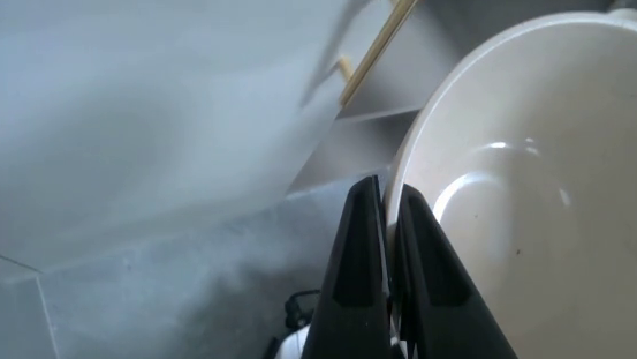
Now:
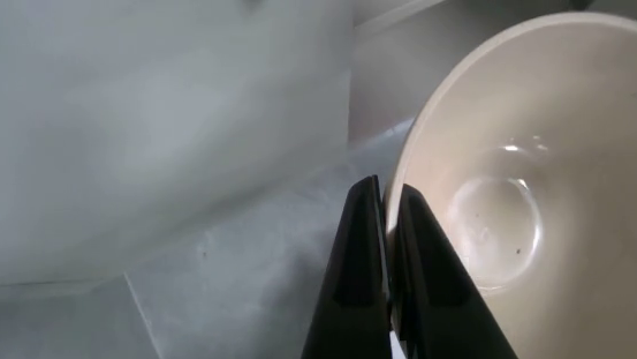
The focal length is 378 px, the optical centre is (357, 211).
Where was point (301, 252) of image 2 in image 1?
[221, 275]
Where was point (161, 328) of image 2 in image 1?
[68, 335]
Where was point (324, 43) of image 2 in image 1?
[317, 127]
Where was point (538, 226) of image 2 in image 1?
hidden
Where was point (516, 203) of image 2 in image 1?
hidden
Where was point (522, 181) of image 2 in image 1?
hidden
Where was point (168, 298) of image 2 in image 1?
[82, 305]
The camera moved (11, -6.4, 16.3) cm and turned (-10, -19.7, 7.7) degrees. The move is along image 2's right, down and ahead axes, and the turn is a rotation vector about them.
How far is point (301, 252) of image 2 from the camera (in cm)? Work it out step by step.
Match in image 1: (221, 275)
Lens distortion: small
With the camera's turn undone = (221, 275) rotated by (10, 19.7, -7.7) degrees = (362, 214)
Disparity in x = 362 − 301 = 61 px
Pixels from centre = 362 − 357 = 5 px
Depth = (focal length × move right − pixels from centre × move ahead) / disparity = (378 × 11 − 5 × 16.3) / 61 = (4158 − 81.5) / 61 = 4076.5 / 61 = 66.8 cm
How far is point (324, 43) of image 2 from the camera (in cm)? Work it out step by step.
Match in image 1: (317, 127)
Lens distortion: small
With the camera's turn undone = (317, 127) rotated by (10, 19.7, -7.7) degrees = (434, 49)
Disparity in x = 434 − 324 = 110 px
Pixels from centre = 434 − 357 = 77 px
Depth = (focal length × move right − pixels from centre × move ahead) / disparity = (378 × 11 − 77 × 16.3) / 110 = (4158 − 1255.1) / 110 = 2902.9 / 110 = 26.4 cm
